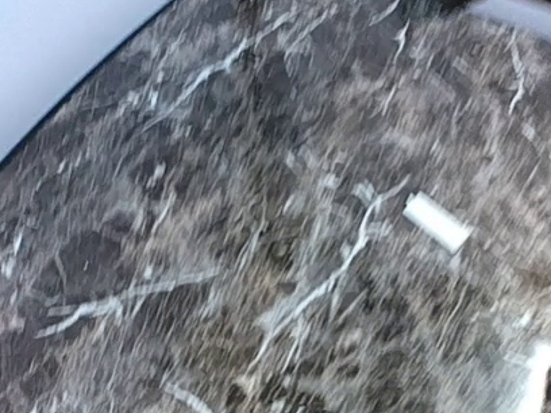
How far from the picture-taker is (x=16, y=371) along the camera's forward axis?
0.328 m

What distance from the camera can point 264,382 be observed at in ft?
1.080

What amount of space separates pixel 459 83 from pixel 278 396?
1.339 ft

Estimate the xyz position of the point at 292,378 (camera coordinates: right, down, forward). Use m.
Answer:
(0.012, 0.129, 0.331)

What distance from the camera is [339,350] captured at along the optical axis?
342 millimetres

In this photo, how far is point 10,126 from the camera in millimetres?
475

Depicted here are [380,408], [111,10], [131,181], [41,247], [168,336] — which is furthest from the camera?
[111,10]

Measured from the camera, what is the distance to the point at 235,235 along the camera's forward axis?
0.402m

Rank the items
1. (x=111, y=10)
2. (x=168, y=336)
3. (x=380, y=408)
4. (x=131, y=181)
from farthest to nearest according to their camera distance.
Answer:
(x=111, y=10)
(x=131, y=181)
(x=168, y=336)
(x=380, y=408)

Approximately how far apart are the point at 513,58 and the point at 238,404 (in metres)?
0.537

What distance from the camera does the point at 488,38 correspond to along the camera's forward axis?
569 mm

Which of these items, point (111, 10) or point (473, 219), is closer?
point (473, 219)

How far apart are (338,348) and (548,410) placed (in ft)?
0.598

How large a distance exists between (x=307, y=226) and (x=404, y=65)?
0.852 feet

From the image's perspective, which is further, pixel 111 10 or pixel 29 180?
pixel 111 10

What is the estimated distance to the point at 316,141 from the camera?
46.3 centimetres

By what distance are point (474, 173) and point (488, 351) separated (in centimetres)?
18.3

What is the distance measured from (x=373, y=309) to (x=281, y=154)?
178mm

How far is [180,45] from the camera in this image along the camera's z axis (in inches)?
22.13

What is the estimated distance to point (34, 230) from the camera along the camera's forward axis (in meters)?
0.406

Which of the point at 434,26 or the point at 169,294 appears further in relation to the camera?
the point at 434,26

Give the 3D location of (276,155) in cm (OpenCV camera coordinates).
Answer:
(0.1, -4.9, 45.2)

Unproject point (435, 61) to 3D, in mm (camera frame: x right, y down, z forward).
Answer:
(200, -180, 536)
